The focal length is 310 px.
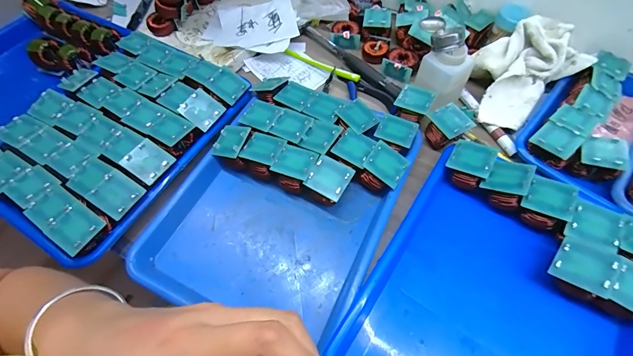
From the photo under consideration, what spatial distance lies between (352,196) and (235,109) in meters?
0.214

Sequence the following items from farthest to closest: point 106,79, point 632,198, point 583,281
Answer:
point 106,79 > point 632,198 > point 583,281

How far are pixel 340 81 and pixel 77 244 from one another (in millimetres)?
417

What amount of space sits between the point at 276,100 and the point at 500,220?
1.077 feet

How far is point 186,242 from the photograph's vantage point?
0.375 meters

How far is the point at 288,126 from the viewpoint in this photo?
0.406 m

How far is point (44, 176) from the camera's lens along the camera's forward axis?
0.374 meters

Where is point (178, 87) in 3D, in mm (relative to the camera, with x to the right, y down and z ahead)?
(-200, -132, 447)

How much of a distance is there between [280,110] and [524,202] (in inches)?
12.34

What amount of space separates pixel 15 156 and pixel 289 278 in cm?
38.0

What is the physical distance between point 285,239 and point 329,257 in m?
0.058

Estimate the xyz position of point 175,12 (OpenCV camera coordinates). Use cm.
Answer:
(-24.0, -28.1, 52.1)

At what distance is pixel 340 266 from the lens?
0.353 metres

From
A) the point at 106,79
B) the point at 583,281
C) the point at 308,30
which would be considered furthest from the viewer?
the point at 308,30

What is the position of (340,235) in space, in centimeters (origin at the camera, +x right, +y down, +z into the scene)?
(2.9, 7.0, 37.2)

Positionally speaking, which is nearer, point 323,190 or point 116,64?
point 323,190

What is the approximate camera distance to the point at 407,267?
13.68 inches

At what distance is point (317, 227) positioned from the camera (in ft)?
1.240

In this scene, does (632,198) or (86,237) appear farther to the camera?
(632,198)

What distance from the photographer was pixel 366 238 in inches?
14.42

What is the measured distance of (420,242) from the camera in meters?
0.365

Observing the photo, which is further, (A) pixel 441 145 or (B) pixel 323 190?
(A) pixel 441 145

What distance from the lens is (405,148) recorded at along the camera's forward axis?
1.266ft
